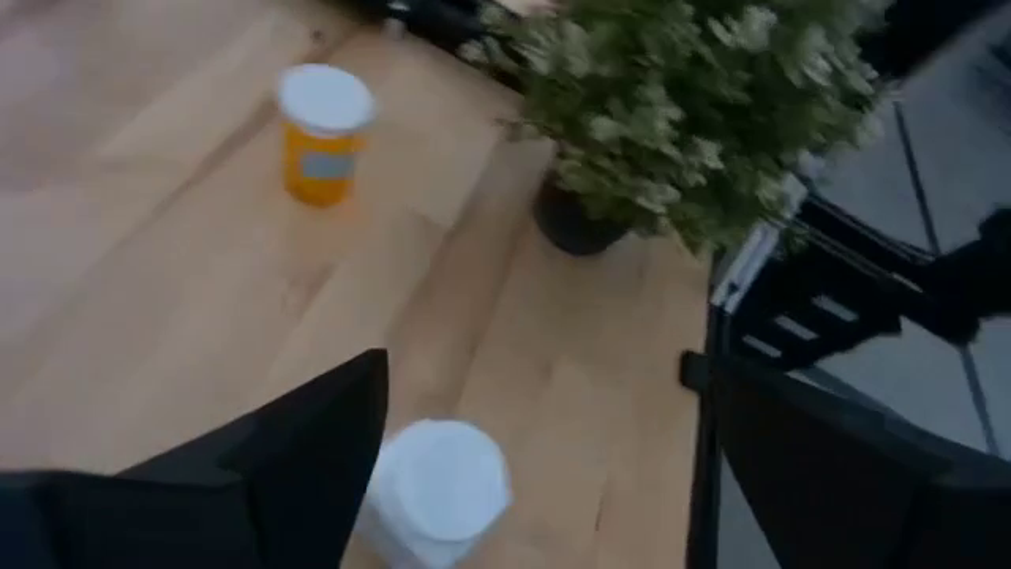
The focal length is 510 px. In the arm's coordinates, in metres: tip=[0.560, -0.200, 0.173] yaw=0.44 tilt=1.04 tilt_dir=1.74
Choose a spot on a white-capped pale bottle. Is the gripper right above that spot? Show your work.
White-capped pale bottle: at (430, 490)
Spot straight below the gripper: (439, 480)
Offset right in the image ≈ -0.002 m
Offset up in the image ≈ -0.004 m
Image right, in the arm's axes = (cos(yaw), sin(yaw)) = (cos(0.44), sin(0.44)) = (0.905, 0.426)
Image up, in the arm's axes = (-sin(yaw), cos(yaw)) = (-0.426, 0.905)
Move = offset right × image right + offset up × image up = -0.002 × (0.905, 0.426) + (-0.004) × (-0.426, 0.905) = (0.000, -0.004) m
Goal = tip + move = (0.560, -0.200) + (0.000, -0.004) = (0.560, -0.204) m
Distance to move = √(0.000² + (-0.004)²) = 0.004 m
Lined up (within 0.02 m)? 0.004 < 0.02, so yes
